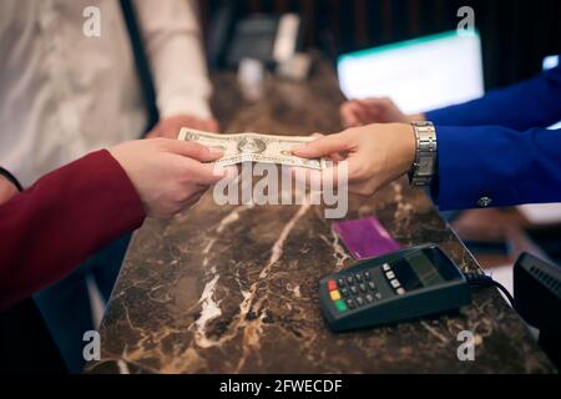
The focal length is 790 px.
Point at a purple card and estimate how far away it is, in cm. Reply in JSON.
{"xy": [365, 238], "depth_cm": 94.4}
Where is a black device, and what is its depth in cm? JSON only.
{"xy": [393, 289], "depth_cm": 80.6}
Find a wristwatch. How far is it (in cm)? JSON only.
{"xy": [424, 155], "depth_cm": 91.0}
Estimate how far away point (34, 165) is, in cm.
104.0
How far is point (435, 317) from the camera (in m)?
0.813
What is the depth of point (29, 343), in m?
0.994
